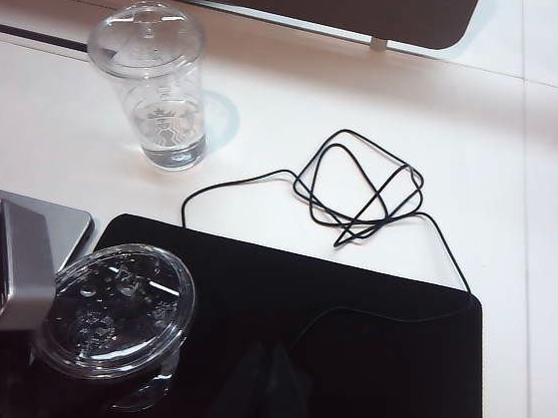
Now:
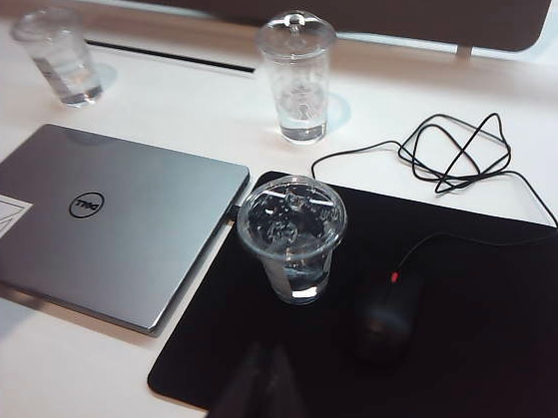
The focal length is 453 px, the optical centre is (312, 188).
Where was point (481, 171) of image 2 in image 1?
[389, 212]
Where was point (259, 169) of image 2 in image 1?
[109, 212]
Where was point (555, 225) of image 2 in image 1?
[467, 290]
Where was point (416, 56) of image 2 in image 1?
[323, 44]
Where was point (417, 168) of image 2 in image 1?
[316, 207]
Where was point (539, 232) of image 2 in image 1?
[452, 304]
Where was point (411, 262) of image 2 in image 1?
[300, 350]
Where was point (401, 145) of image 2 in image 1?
[297, 175]
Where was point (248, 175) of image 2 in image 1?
[90, 224]
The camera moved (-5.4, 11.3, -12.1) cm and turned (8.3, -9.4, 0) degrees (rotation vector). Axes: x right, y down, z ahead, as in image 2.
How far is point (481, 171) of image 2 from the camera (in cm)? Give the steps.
Same point in image 1: (389, 212)
Lens distortion: small
Without the rotation = (389, 212) rotated by (-8.3, 9.4, 0) degrees = (471, 281)
Shift in y = 281 - 171 = 110 px
Pixels from centre = 281 - 188 = 93 px
Depth = (focal length * move down - pixels from centre * move ahead) / shift = (453 * 11.3 - 93 * (-12.1)) / 110 = (5118.9 - (-1125.3)) / 110 = 6244.2 / 110 = 56.8 cm
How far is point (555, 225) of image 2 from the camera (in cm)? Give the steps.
Same point in image 1: (467, 290)
Lens distortion: small
Without the rotation = (467, 290) rotated by (-8.3, 9.4, 0) degrees = (566, 373)
Shift in y = 373 - 225 = 148 px
Pixels from centre = 373 - 188 = 185 px
Depth = (focal length * move down - pixels from centre * move ahead) / shift = (453 * 11.3 - 185 * (-12.1)) / 148 = (5118.9 - (-2238.5)) / 148 = 7357.4 / 148 = 49.7 cm
